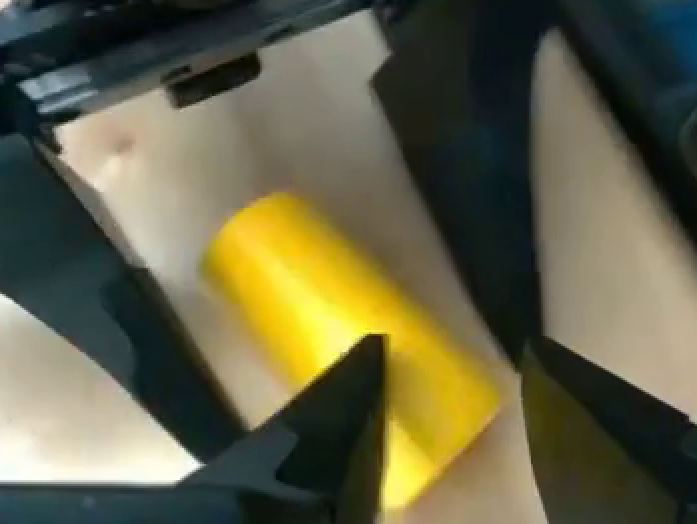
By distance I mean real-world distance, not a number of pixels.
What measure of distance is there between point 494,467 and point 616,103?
0.343 feet

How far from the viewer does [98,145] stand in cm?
17.3

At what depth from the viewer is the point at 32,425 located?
0.14 m

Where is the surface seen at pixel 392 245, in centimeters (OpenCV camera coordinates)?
(1.1, -0.4, 15.8)

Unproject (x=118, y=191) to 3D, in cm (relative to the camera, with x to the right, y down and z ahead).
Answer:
(-5.8, -1.8, 16.7)

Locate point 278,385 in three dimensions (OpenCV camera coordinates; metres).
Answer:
(-0.015, 0.027, 0.143)

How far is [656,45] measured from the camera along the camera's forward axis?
178 millimetres

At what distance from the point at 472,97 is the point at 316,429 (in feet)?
0.23

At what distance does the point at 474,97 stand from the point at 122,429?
100 millimetres

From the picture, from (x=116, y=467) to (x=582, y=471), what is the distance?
0.10m

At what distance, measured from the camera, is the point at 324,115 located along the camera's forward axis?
0.18 meters

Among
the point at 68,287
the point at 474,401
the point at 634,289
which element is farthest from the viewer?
the point at 634,289

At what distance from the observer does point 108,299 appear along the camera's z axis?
9.9cm

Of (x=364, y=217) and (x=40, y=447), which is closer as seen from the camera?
(x=40, y=447)

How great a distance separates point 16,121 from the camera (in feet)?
0.31

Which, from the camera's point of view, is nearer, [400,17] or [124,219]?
[400,17]

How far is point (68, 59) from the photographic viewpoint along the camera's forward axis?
4.05 inches

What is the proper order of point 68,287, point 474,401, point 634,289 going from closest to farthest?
point 68,287, point 474,401, point 634,289

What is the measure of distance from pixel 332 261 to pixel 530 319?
0.04 m

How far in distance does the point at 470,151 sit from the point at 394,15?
0.03m

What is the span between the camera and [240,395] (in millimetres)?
143

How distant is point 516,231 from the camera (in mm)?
120

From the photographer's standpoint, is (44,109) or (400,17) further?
(400,17)
